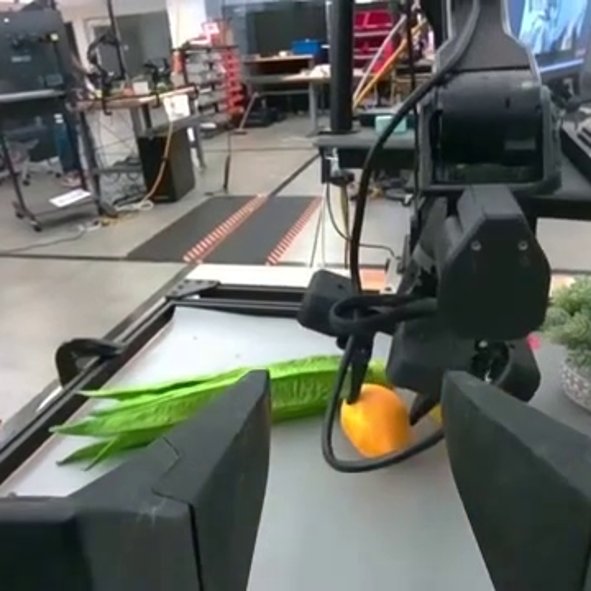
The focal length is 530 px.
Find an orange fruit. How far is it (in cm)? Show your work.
Position in the image: (376, 427)
Opposite edges: (343, 430), (407, 409)
Span in the image = √((407 − 343)² + (430 − 409)²) = 67 px
True span ≈ 5.6 cm
Depth = focal length × true span / span in the image = 530 × 5.6 / 67 = 44.3 cm
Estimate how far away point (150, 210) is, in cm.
409.4
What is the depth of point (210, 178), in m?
4.848
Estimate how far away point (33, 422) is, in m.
0.508
